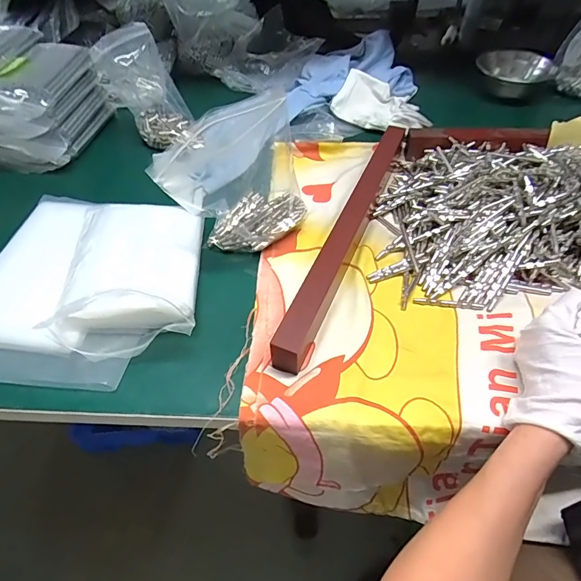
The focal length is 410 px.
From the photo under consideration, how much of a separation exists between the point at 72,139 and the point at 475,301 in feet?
1.866

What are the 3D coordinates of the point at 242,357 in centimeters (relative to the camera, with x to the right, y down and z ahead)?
(-4.4, 6.2, 37.6)

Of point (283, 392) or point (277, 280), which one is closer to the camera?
point (283, 392)

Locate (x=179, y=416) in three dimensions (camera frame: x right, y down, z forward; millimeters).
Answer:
(-94, 106, 344)

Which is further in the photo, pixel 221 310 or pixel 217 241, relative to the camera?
pixel 217 241

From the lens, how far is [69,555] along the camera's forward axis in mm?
903

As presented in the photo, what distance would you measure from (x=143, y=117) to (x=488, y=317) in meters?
0.550

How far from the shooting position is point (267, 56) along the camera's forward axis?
740mm

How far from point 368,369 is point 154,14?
2.372ft

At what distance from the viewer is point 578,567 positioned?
354mm

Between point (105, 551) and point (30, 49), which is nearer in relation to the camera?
point (30, 49)

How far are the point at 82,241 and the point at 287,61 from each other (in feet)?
1.715

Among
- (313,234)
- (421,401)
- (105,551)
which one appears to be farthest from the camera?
(105,551)

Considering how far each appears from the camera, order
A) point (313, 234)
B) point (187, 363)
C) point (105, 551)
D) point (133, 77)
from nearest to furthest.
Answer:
point (187, 363) → point (313, 234) → point (133, 77) → point (105, 551)

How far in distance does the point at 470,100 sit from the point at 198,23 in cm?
49.2

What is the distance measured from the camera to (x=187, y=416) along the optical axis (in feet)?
1.127

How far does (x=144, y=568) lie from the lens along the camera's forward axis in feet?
3.040

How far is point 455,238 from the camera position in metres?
0.436

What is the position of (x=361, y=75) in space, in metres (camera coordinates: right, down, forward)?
(0.113, -0.341, 0.648)

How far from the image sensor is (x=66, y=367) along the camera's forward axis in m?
0.374

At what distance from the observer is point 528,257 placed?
1.373ft

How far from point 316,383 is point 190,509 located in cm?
85.6

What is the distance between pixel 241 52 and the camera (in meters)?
0.739
